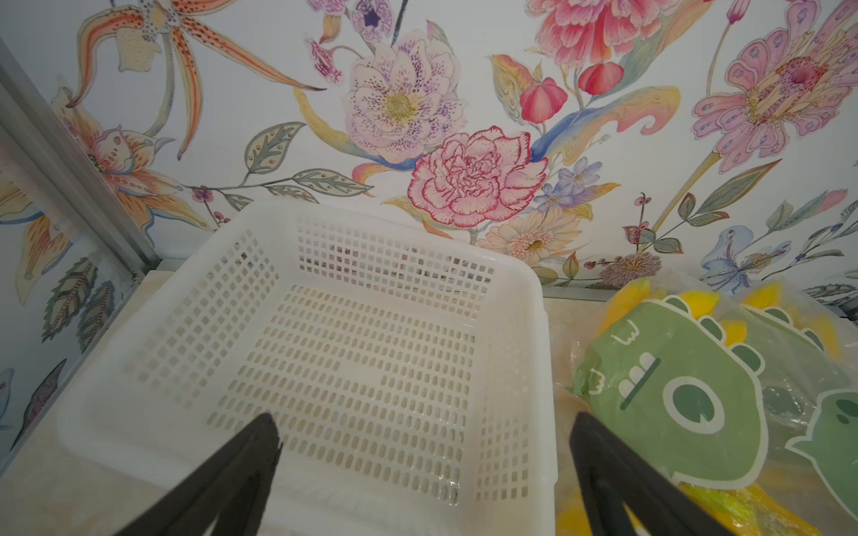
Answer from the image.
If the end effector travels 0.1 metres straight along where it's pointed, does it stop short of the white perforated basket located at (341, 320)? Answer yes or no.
yes
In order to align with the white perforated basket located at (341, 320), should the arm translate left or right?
left
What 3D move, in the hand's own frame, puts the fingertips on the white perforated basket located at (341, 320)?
0.106 metres to the left, then 0.147 metres down, then 0.245 metres forward
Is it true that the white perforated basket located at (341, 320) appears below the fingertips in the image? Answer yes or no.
no
